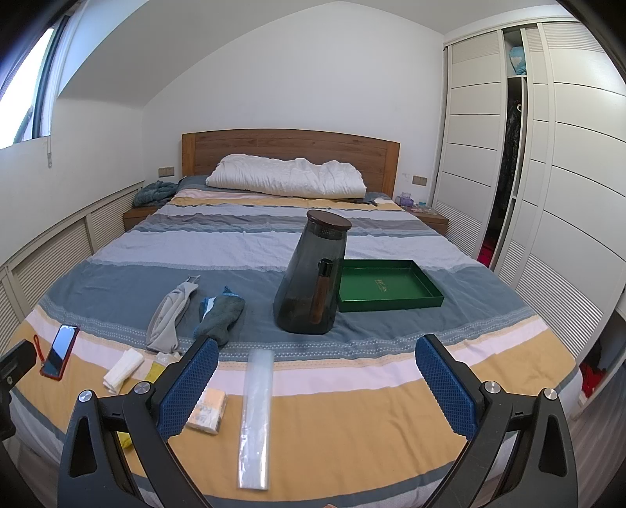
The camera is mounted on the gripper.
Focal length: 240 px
Q1. How far away does the spot at pixel column 468, row 189 sit from the point where this was shot? Roughly is fine. Say it as you would aloud.
A1. One hundred sixty-five centimetres.

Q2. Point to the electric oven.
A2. Electric oven not visible.

Q3. How distant is the spot at pixel column 253, row 154 from the spot at pixel column 170, row 213? Roughly is fine. Say it as you would aloud.
A3. Ninety-three centimetres.

Q4. Depth to the white pillow, please. Roughly is fine. Say it as you would aloud.
A4. One hundred forty-eight centimetres.

